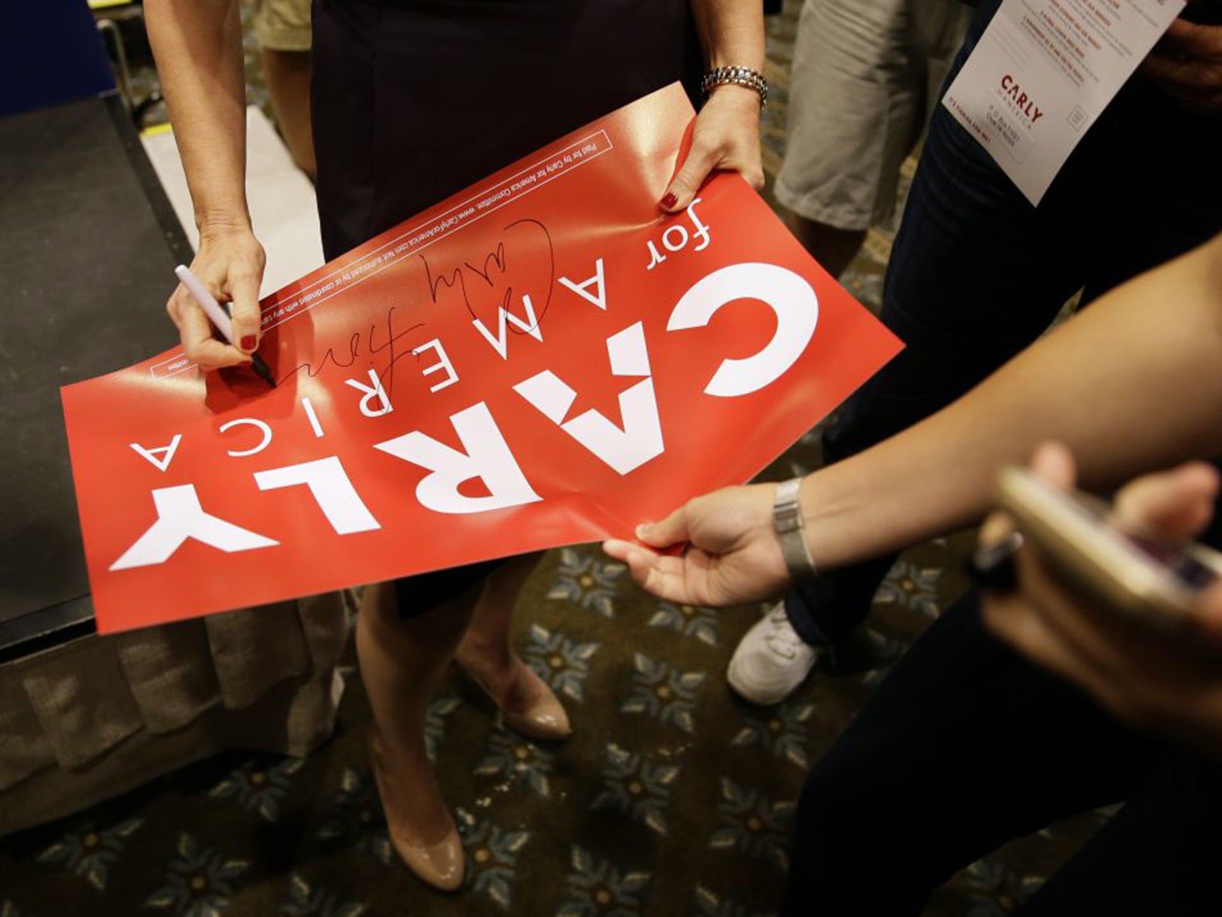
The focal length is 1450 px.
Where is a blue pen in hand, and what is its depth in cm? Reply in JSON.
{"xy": [219, 317], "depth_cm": 111.5}
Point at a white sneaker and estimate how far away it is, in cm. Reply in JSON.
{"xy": [770, 660], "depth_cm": 182.1}
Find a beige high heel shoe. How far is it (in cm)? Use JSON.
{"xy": [418, 857], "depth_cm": 163.5}
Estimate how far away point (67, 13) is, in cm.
194.9
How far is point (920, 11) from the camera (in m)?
1.81
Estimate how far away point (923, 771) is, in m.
1.16
